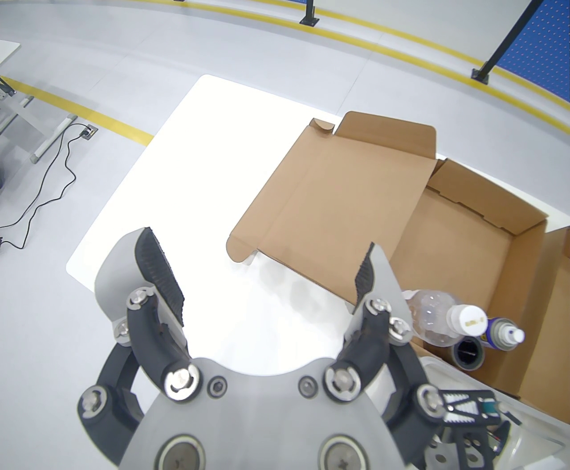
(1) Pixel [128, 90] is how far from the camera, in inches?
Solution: Pixel [128, 90] sits about 64.5 inches away.
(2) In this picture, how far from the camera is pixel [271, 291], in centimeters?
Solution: The camera is 40.0 centimeters from pixel [271, 291].
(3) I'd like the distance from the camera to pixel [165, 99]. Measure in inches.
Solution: The depth is 62.0 inches.
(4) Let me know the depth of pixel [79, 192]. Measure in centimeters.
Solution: I'd estimate 140.6 centimeters.
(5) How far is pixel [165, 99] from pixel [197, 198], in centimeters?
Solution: They're about 160.5 centimeters apart.
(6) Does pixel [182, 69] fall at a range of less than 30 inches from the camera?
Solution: no
